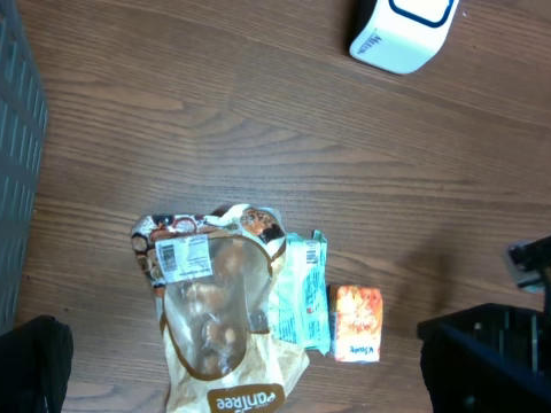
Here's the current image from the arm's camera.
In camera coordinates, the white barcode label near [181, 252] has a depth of 34 cm.
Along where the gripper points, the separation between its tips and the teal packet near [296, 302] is 22 cm.
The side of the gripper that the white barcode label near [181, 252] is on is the left.
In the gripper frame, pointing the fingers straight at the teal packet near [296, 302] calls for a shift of 5 cm to the right and 18 cm down.
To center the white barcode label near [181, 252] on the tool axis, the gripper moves 6 cm to the left and 11 cm down.
